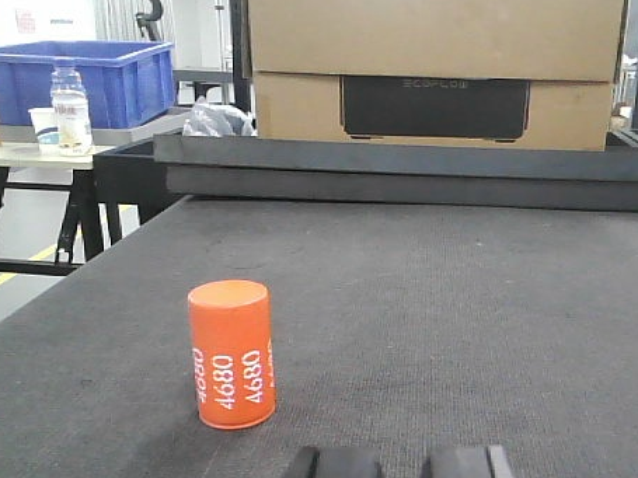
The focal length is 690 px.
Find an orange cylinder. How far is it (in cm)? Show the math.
Location: (233, 355)
Endpoints: (228, 279), (236, 429)
Span in pixels = sqrt((236 - 228)**2 + (429 - 279)**2) = 150 px
True span ~ 9.0 cm
Distance from the camera = focal length * true span / span in pixels = 690 * 9.0 / 150 = 41.4 cm
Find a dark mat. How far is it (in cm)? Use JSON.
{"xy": [591, 352], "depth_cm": 52.2}
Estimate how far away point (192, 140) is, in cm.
90.2
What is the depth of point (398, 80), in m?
0.889
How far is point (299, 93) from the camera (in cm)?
89.5
